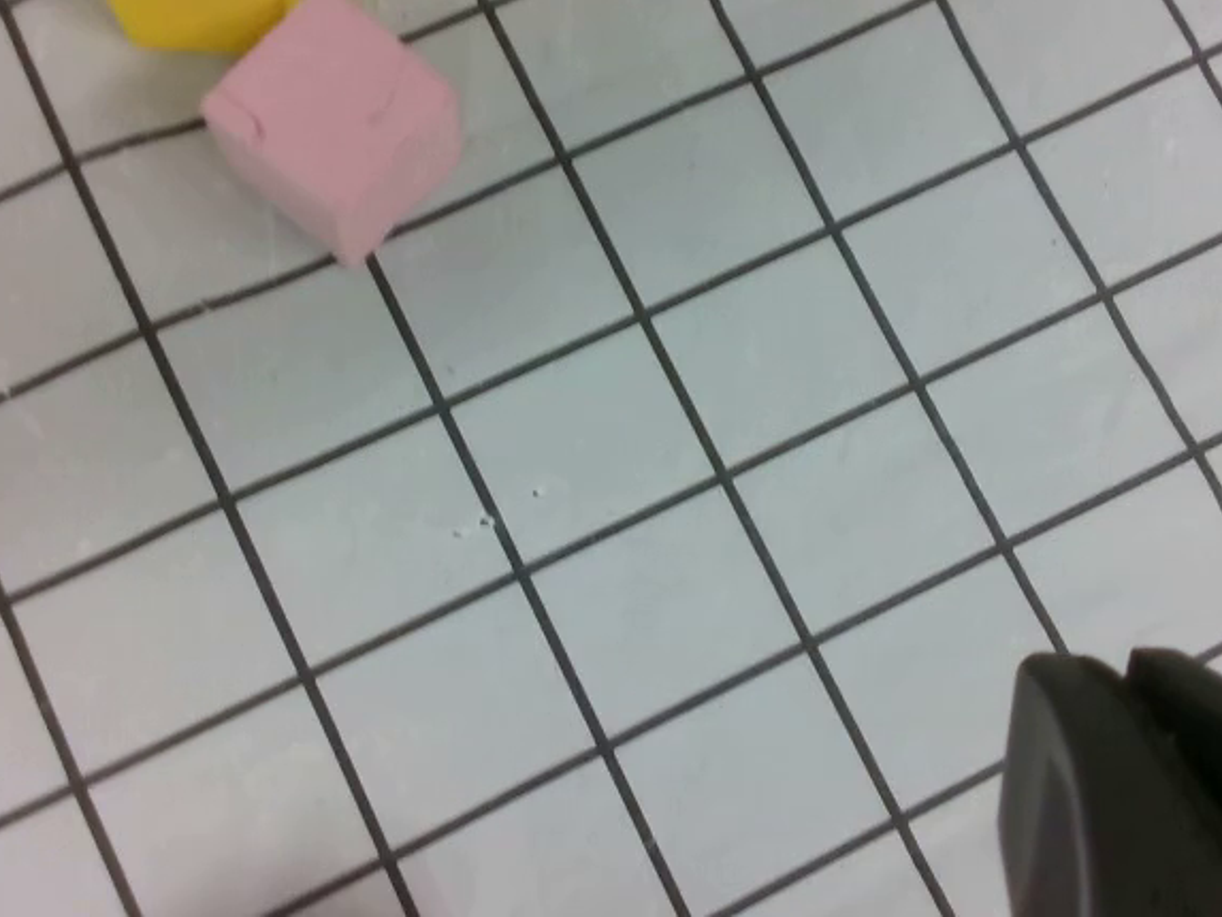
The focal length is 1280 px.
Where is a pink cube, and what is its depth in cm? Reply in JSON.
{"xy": [331, 118], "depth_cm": 24.9}
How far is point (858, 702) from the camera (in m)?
0.271
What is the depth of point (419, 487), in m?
0.272
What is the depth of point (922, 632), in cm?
27.4
